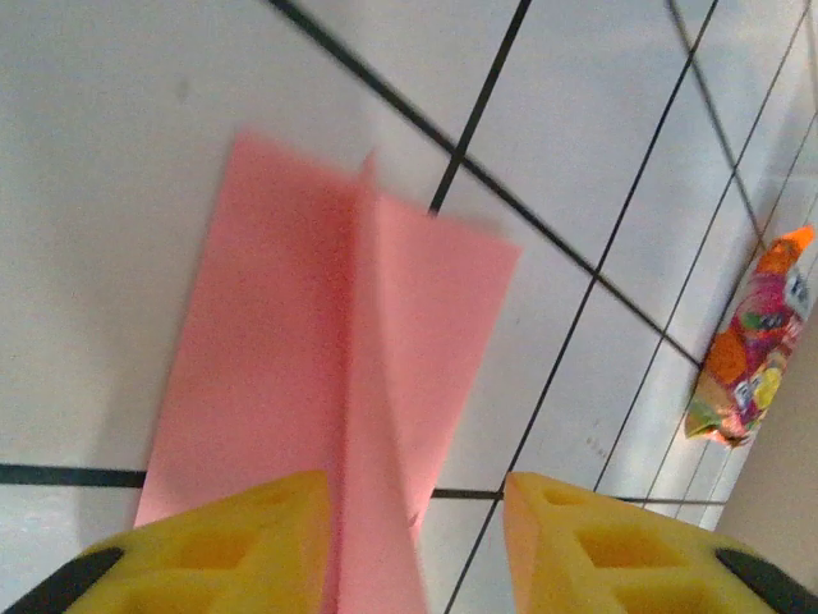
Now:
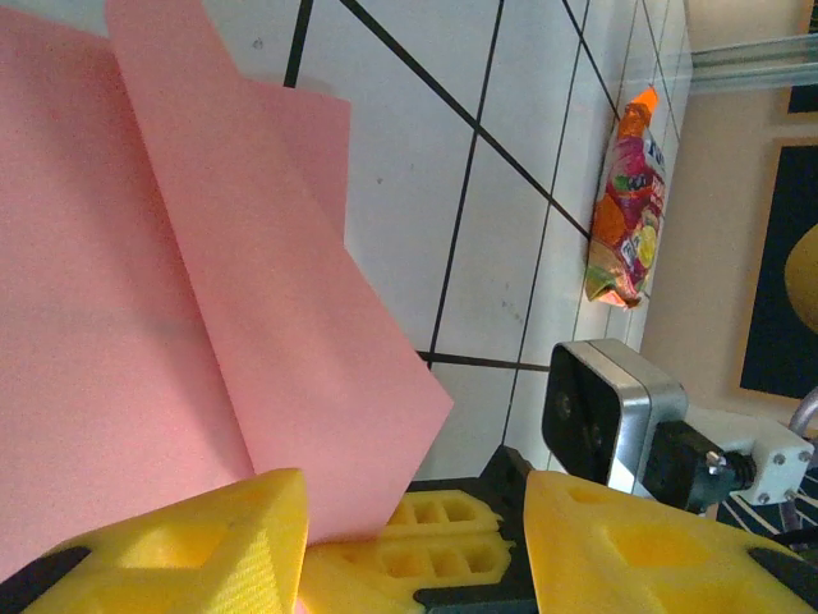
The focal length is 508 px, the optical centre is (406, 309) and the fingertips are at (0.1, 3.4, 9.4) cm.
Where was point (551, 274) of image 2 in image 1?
[647, 410]
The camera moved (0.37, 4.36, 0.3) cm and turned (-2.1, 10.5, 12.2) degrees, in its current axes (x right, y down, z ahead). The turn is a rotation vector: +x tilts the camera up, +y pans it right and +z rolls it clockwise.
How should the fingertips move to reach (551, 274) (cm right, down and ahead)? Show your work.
Same point in image 1: (647, 410)
Lens distortion: small
Corrected for the turn = (647, 410) rotated by (2.1, -10.5, -12.2) degrees = (553, 345)
Shift in y = 345 - 274 = 71 px
Pixels from centre = 345 - 309 = 36 px
Depth = (focal length · move down - pixels from centre · move ahead) / shift = (508 · 4.36 - 36 · 0.3) / 71 = (2214.88 - 10.8) / 71 = 2204.08 / 71 = 31.0 cm
Right of the camera = (x - centre x) · depth / focal length = (551 - 406) · 31.0 / 508 = 8.8 cm
Down from the camera = (y - centre y) · depth / focal length = (274 - 309) · 31.0 / 508 = -2.1 cm
Offset = (right, down, depth) - fingertips = (8.8, -2.1, 31.0) - (0.1, 3.4, 9.4) = (8.7, -5.5, 21.6) cm
Would closing now pinch that exact spot? no
